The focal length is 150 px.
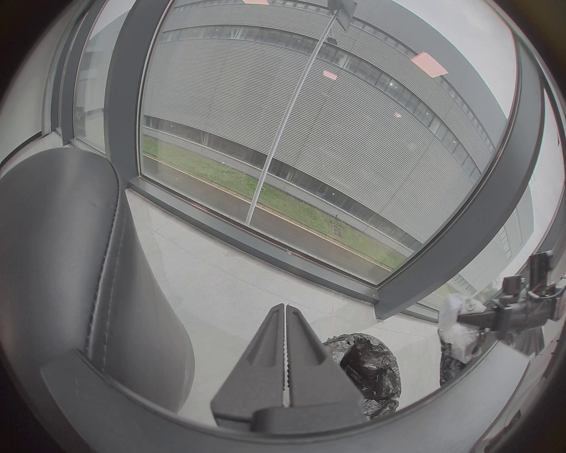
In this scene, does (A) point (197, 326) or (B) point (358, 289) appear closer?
(A) point (197, 326)

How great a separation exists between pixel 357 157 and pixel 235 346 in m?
0.66

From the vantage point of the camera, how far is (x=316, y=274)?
61.3cm

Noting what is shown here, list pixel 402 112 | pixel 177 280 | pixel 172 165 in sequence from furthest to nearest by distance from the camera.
1. pixel 172 165
2. pixel 177 280
3. pixel 402 112

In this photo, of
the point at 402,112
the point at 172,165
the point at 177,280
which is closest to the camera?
the point at 402,112

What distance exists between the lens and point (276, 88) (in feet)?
1.13

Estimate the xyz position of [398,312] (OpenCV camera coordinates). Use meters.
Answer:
(0.507, 0.377, 0.523)

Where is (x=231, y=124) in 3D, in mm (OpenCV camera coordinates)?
(-171, -337, 428)

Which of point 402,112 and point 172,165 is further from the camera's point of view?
point 172,165

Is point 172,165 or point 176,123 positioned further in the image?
point 172,165

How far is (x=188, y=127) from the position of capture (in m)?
0.45

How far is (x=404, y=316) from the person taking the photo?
2.213 ft

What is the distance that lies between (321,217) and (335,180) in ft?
0.47

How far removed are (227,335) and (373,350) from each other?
0.39 meters

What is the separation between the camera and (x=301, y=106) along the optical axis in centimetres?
36.5

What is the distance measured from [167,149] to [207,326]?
2.283 ft

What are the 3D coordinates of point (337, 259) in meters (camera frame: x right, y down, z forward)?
(0.237, 0.139, 0.645)

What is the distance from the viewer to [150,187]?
1.923ft

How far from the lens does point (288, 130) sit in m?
0.41

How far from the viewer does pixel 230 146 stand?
470mm

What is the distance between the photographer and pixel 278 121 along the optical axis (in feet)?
1.31

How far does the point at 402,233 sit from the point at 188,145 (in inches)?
35.58

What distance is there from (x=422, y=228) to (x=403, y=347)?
61.2 centimetres
